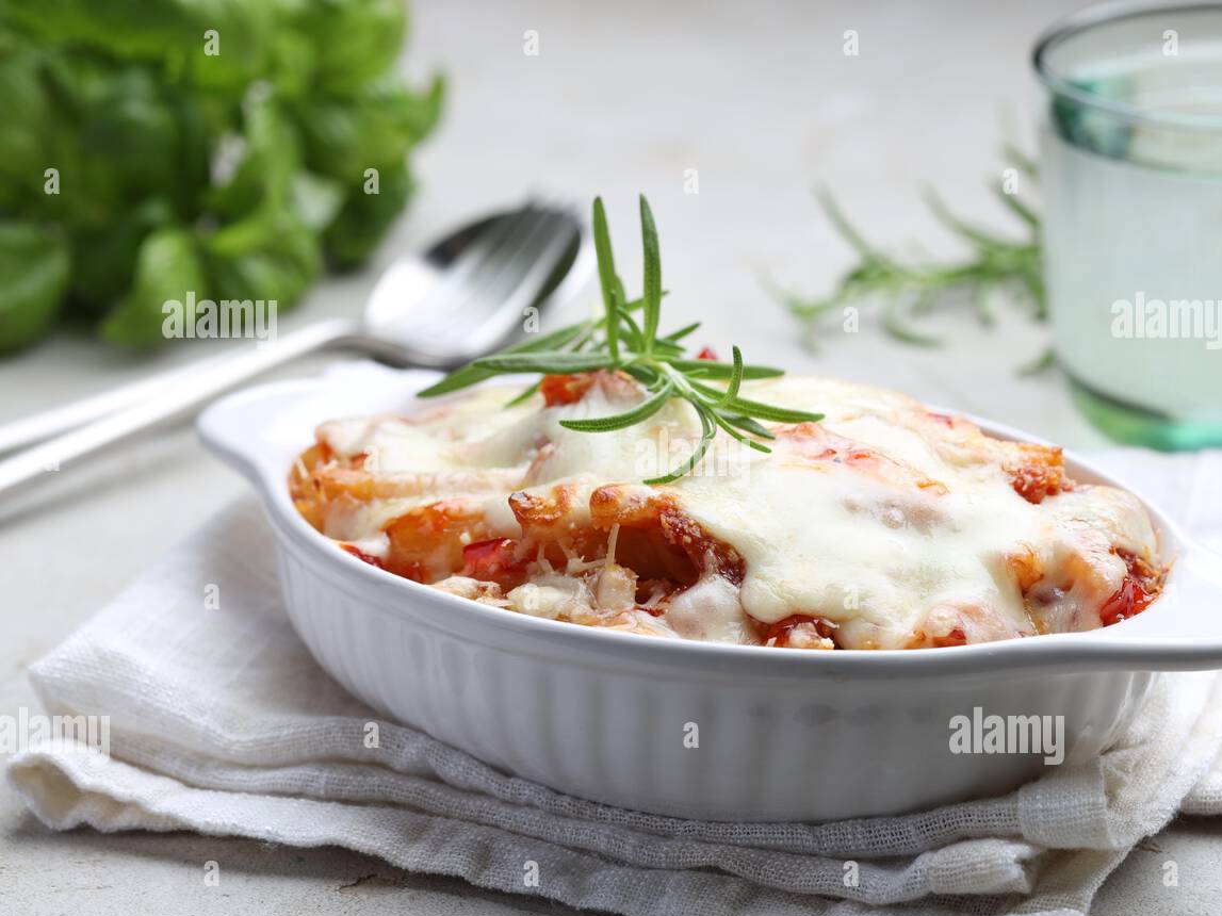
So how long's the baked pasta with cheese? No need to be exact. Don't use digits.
Sixteen centimetres.
